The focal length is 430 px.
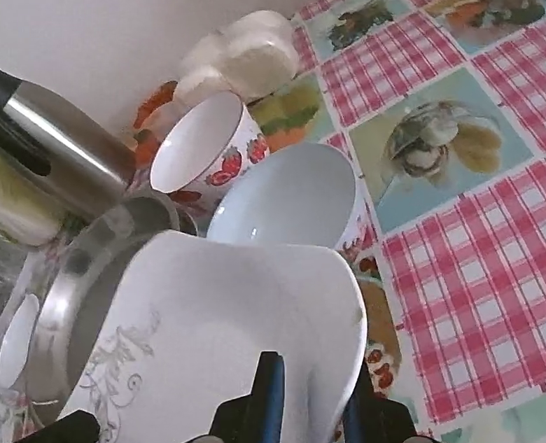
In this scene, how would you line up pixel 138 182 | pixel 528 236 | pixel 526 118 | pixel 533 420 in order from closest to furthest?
pixel 533 420
pixel 528 236
pixel 526 118
pixel 138 182

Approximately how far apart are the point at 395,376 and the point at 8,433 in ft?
1.79

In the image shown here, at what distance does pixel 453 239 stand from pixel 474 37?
7.82 inches

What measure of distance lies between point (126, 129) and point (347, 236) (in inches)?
23.60

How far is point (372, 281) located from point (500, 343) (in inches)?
3.62

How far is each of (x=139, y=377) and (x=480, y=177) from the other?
9.01 inches

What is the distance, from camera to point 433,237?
0.25 metres

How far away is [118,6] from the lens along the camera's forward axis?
0.56m

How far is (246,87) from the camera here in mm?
452

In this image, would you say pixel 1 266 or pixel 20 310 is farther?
pixel 1 266

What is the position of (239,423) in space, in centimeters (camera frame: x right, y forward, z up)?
(-0.8, 8.6, -4.4)

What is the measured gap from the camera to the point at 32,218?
1.994 feet

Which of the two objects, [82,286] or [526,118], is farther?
[82,286]

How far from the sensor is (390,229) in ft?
0.90

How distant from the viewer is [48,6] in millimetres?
541

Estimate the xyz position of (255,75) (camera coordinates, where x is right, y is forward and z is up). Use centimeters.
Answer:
(-2.0, 44.0, 15.5)

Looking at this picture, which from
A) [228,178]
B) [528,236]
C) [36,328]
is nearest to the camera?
[528,236]

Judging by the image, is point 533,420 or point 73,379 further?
point 73,379

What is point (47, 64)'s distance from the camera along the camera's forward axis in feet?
2.00

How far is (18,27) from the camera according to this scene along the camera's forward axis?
1.815 feet

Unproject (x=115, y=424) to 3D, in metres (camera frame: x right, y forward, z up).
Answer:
(-0.078, 0.181, -0.096)

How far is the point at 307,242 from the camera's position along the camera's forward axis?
0.27 meters

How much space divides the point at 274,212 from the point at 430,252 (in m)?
0.11
